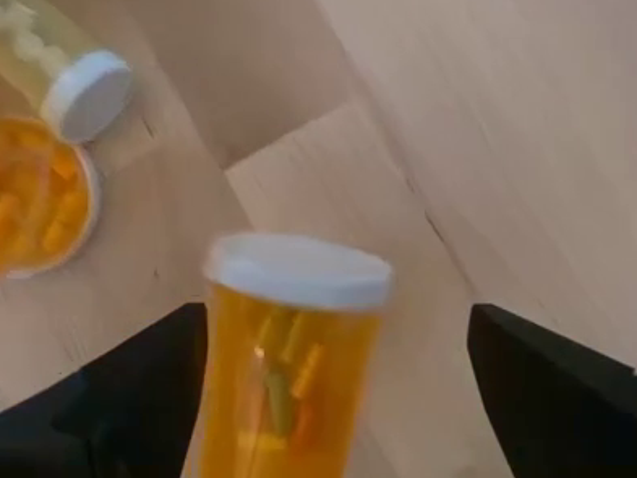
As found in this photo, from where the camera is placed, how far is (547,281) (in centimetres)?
15.8

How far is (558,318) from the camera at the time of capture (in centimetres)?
15.9

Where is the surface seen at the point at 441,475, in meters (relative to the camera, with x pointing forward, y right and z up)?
(0.163, 0.038, -0.073)

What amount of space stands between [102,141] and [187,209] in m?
0.03

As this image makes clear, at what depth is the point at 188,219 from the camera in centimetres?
15.3

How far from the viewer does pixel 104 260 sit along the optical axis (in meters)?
0.15

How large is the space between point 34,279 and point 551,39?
0.17 meters

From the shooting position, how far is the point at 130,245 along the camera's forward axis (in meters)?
0.15

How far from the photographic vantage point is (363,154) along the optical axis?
0.500ft

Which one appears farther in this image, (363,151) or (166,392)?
(363,151)

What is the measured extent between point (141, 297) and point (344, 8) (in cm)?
10.2

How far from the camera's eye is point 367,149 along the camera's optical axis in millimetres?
152

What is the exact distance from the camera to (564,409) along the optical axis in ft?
0.25

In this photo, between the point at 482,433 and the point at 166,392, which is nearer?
the point at 166,392

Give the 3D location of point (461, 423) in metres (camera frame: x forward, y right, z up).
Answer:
(0.162, 0.043, -0.056)

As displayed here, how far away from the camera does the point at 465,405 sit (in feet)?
0.53

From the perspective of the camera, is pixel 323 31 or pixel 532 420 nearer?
pixel 532 420

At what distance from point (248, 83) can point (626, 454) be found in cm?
12.4

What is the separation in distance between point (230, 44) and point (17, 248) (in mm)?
79

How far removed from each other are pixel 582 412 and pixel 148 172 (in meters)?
0.12

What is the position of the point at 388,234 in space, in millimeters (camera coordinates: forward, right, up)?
(155, 20, 1)
